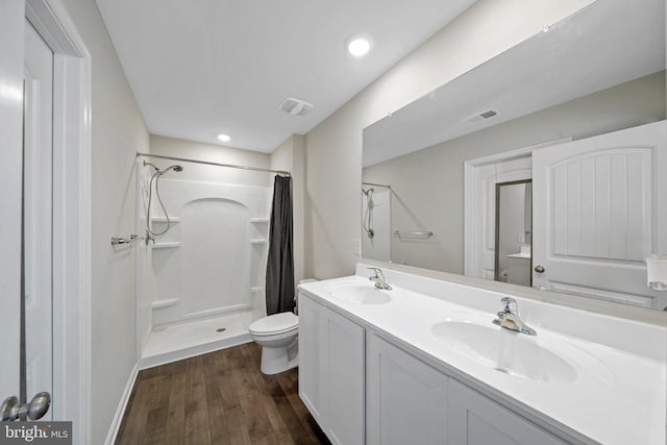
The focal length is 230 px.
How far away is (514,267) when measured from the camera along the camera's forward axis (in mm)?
1094

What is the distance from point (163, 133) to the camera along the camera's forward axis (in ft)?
9.21

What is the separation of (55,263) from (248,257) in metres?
2.52

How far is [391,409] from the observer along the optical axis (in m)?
0.94

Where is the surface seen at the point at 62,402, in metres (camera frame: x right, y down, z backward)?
(-1.09, 0.72, -0.94)

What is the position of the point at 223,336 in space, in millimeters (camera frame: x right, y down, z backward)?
(-1221, 1261, -2605)

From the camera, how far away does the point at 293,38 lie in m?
1.38

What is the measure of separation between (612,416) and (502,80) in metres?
1.25

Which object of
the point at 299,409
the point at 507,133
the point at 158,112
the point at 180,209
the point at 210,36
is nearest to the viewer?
the point at 507,133

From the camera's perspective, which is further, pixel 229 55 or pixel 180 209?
pixel 180 209

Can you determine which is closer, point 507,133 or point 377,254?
point 507,133

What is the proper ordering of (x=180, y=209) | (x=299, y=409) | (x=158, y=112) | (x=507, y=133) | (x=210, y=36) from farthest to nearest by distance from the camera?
(x=180, y=209), (x=158, y=112), (x=299, y=409), (x=210, y=36), (x=507, y=133)

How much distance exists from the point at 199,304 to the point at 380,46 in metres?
3.39

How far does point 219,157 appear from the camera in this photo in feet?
10.5

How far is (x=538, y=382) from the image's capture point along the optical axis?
629 mm

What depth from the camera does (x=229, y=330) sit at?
278cm

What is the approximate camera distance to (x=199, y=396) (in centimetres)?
178

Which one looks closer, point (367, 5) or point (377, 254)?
point (367, 5)

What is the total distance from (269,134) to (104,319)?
226cm

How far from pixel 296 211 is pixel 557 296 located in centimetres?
238

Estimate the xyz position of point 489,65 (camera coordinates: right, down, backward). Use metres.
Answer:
(0.75, -0.75, -1.12)

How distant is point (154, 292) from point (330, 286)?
8.02ft

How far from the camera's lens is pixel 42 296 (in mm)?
867
